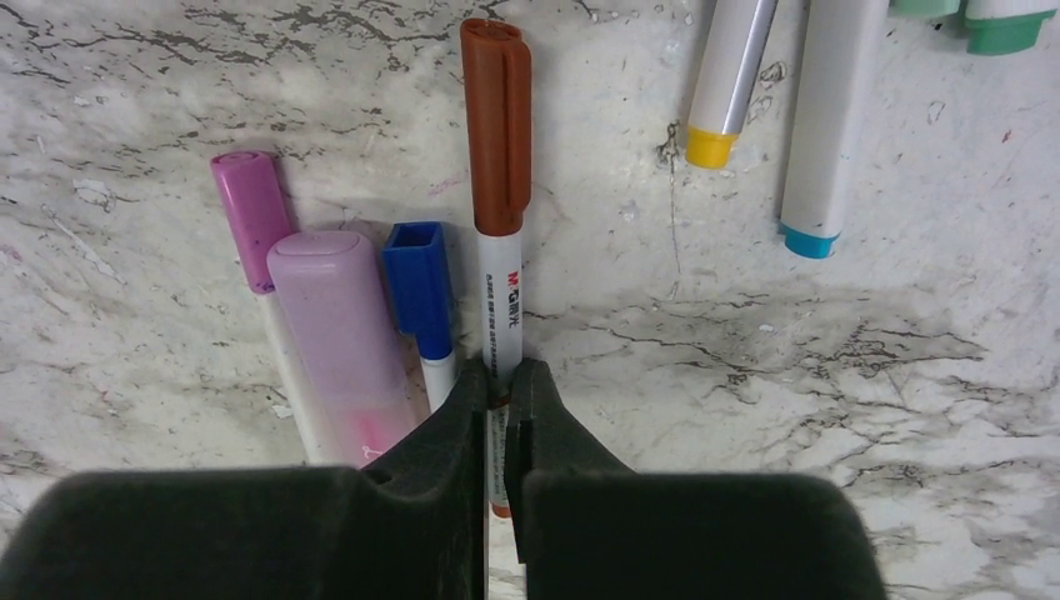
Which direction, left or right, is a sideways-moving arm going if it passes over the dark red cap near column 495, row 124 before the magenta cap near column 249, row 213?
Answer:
left
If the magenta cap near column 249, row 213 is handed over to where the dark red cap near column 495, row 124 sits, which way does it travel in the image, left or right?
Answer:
right
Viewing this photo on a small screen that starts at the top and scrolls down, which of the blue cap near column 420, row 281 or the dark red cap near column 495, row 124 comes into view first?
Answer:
the dark red cap
